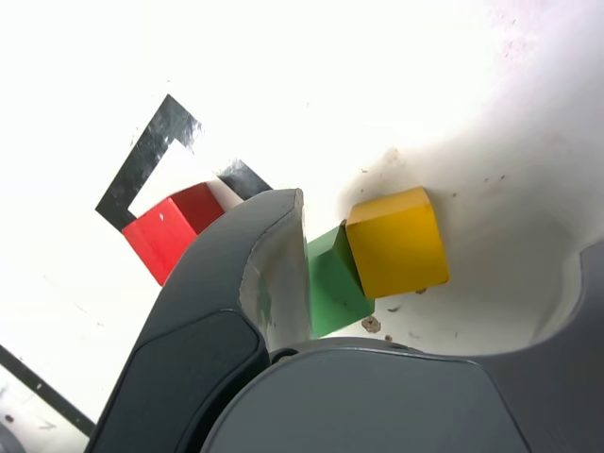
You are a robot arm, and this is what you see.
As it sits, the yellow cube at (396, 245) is 4.0 centimeters tall.
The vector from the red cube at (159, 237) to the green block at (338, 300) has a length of 10.0 centimeters.
